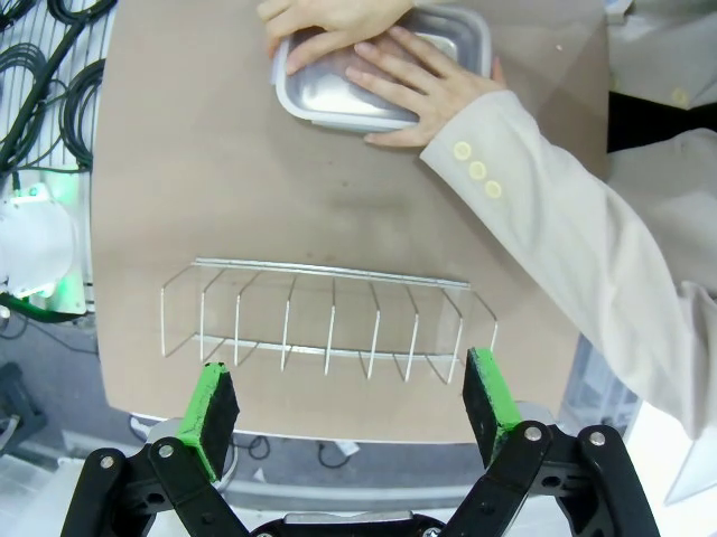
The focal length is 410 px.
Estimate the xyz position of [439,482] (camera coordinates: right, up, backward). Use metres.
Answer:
(0.343, -0.873, -1.554)

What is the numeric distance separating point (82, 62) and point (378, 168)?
508 millimetres

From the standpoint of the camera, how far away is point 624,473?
73mm

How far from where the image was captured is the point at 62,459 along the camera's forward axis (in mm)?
1397

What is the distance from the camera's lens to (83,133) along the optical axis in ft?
1.64

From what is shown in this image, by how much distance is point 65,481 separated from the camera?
4.280 feet

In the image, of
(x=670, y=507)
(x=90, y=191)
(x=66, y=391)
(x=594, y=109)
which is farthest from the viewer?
(x=66, y=391)

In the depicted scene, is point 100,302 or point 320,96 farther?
point 100,302

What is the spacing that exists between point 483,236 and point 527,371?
0.18 m

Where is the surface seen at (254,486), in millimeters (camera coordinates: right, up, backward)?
(-431, -875, -1513)

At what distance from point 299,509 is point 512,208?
1580 millimetres

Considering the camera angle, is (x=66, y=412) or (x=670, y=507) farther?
(x=66, y=412)

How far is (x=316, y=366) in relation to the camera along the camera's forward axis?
450 millimetres

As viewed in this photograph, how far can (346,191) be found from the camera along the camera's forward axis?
0.41 meters

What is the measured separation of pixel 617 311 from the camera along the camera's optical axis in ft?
0.87

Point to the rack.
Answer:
(326, 319)

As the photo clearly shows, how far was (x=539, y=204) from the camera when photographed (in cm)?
28.3

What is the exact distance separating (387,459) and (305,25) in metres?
1.54
